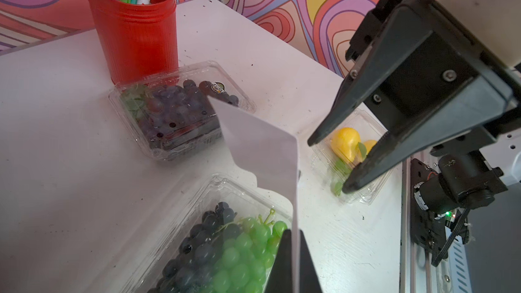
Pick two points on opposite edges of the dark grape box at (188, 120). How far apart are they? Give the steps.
Physical size ~ 12.7 cm
Endpoints: (169, 72), (200, 147)
Size in pixels = sqrt((200 - 169)**2 + (147 - 72)**2) = 81 px
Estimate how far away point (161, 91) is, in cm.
31.3
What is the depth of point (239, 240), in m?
0.239
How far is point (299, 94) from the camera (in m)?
0.523
